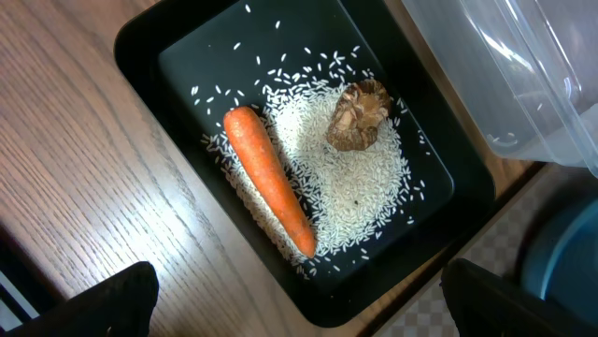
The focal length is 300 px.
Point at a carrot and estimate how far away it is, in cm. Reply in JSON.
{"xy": [246, 130], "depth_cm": 22.5}
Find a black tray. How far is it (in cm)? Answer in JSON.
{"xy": [175, 54], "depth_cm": 24.5}
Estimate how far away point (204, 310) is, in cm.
26.1
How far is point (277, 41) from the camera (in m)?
0.25
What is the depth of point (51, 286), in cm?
24.5
